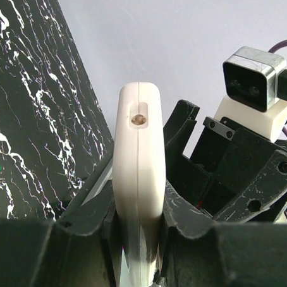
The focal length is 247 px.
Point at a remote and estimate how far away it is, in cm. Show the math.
Pixel: (140, 151)
Edge pixels: (112, 185), (165, 185)
Size in the image = 165 - 112 = 53 px
True size ≈ 1.7 cm
Distance = focal length * true size / size in the image = 247 * 1.7 / 53 = 7.9 cm
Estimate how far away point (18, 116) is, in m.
0.41
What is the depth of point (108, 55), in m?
0.73
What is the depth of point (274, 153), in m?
0.17
